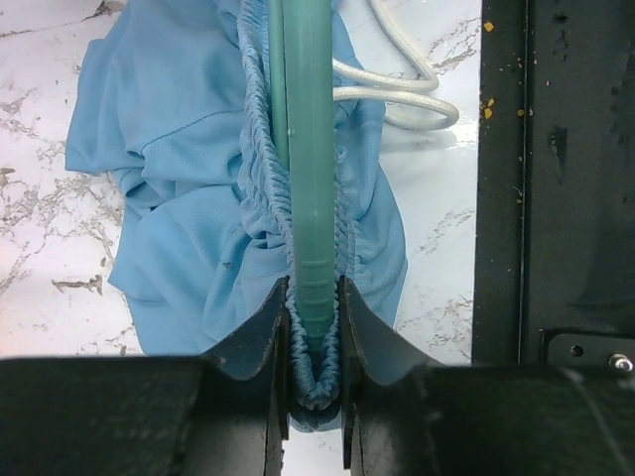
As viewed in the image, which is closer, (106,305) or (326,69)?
(326,69)

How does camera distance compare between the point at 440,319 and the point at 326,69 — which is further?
the point at 440,319

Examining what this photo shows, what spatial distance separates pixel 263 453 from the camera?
68 mm

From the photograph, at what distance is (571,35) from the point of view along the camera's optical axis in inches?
8.92

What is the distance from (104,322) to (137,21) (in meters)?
0.247

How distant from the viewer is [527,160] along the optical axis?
0.237 metres

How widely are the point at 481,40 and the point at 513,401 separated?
271mm

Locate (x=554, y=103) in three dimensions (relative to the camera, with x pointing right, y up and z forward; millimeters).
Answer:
(138, 81, 230)

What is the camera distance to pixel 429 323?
9.98 inches

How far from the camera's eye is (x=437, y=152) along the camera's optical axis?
0.829 feet

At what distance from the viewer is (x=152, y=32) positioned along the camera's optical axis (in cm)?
27.3

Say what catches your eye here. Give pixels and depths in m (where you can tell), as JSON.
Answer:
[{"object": "gathered waistband", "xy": [260, 198]}, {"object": "white drawstring", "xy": [397, 94], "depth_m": 0.225}]

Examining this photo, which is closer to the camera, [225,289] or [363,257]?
[363,257]

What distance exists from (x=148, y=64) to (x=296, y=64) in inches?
9.19

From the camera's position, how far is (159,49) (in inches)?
10.61

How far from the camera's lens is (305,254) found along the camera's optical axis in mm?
102

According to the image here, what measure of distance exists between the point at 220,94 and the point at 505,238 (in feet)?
0.670

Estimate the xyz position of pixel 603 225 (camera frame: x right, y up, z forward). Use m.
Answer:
(0.160, 0.008, 0.220)
